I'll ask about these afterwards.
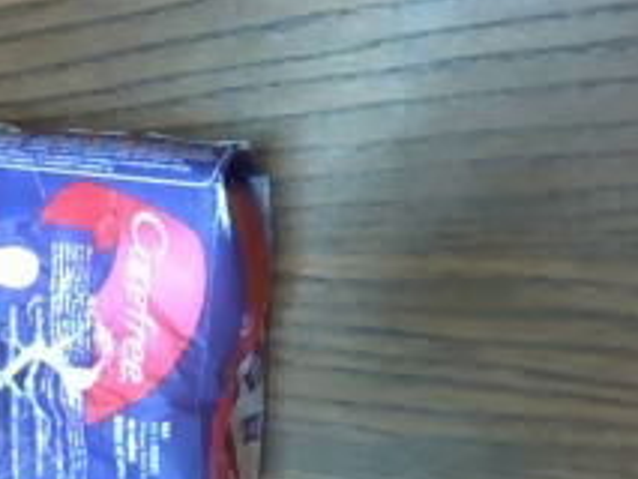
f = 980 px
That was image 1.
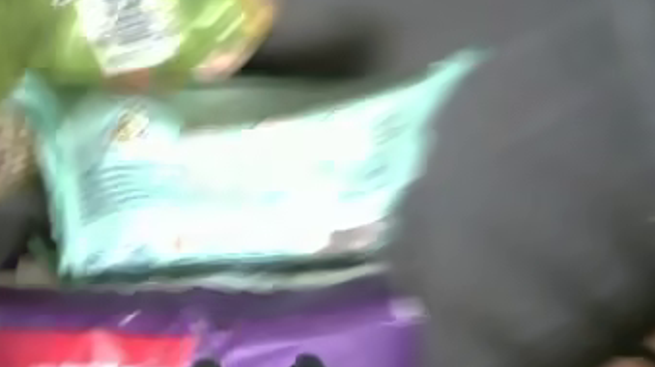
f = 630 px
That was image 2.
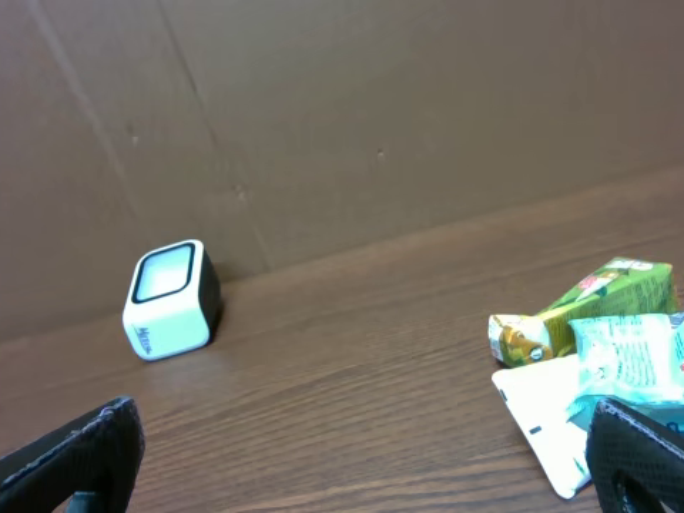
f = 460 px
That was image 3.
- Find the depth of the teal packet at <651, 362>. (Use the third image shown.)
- Roughly 22.4 cm.
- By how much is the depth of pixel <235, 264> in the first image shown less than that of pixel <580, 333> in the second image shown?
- 4.6 cm.
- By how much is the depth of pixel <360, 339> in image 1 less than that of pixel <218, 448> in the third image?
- 8.7 cm.
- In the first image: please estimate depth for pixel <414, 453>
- Roughly 28.7 cm.
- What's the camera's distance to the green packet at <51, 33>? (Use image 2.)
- Roughly 14.4 cm.
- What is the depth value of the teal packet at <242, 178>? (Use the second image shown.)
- Roughly 18.7 cm.
